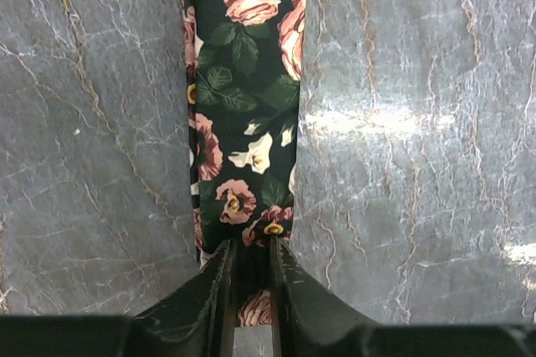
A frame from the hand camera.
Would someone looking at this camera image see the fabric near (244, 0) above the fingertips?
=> yes
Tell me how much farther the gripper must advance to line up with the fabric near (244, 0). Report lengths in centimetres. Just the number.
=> 3.0
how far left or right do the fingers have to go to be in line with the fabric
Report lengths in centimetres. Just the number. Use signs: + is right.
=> -0.2
